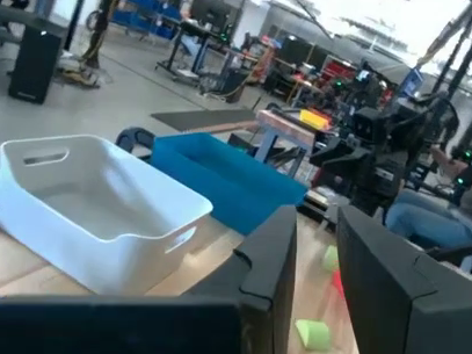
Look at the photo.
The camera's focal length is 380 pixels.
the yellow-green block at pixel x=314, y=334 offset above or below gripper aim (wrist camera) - down 26.9 cm
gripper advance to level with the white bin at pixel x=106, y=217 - 31.2 cm
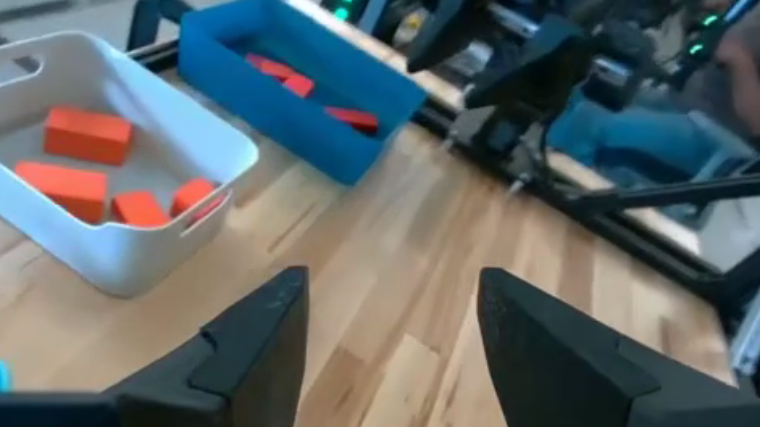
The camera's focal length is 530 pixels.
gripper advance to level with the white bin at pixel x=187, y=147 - 33.1 cm
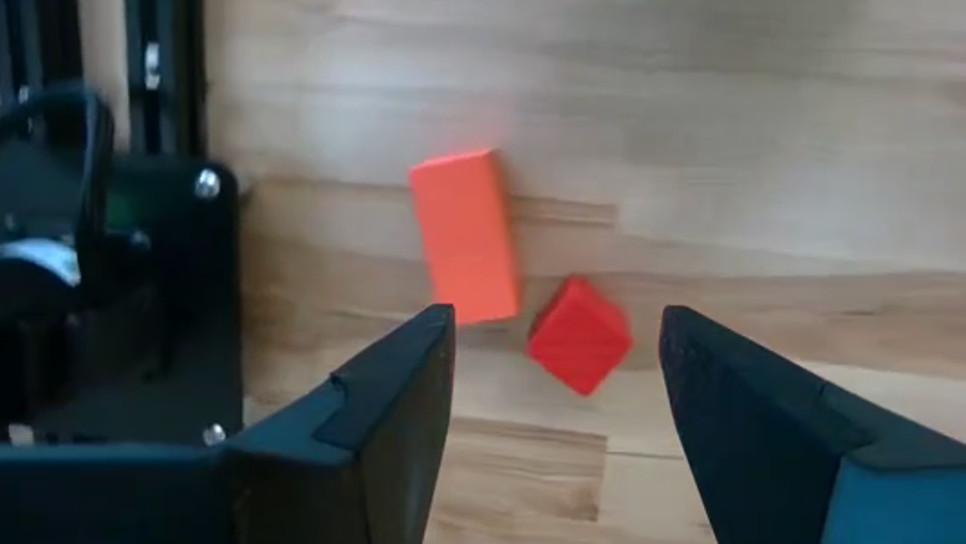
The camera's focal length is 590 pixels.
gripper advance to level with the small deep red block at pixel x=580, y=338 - 9.3 cm
